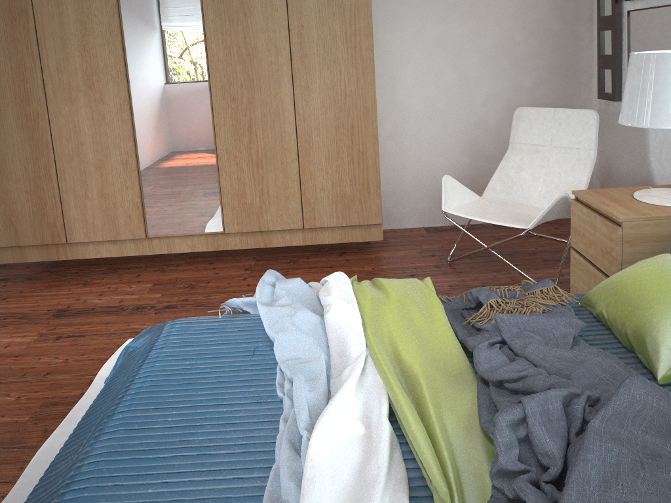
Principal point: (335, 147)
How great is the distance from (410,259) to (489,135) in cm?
102

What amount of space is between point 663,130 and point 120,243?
116 inches

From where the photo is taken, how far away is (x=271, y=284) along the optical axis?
2.01 meters

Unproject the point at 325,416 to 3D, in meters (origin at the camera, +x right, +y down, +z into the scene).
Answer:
(-0.02, 0.59, 1.24)

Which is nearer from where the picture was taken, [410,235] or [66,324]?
[66,324]

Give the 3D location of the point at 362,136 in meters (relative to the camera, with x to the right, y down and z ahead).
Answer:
(0.14, -0.06, 3.09)

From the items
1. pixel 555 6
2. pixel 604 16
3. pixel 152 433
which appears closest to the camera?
pixel 152 433

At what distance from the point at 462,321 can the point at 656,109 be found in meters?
1.10

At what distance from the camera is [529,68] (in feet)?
11.9

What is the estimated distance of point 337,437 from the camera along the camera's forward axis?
1221 mm

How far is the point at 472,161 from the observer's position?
3723 millimetres

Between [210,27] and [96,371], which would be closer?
[96,371]

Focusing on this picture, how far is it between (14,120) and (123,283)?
1052mm

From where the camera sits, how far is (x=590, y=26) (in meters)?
3.59

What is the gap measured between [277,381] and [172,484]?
15.7 inches

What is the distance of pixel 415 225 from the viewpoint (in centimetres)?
379

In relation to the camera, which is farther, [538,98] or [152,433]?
[538,98]

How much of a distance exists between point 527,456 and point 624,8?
2835 millimetres

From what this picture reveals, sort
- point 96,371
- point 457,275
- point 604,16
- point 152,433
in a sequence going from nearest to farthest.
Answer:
point 152,433 → point 96,371 → point 457,275 → point 604,16

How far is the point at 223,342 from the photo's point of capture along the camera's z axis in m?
1.80

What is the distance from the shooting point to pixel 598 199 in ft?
7.72

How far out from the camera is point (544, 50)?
11.8ft

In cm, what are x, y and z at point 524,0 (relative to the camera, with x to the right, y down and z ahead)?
(118, -92, 356)
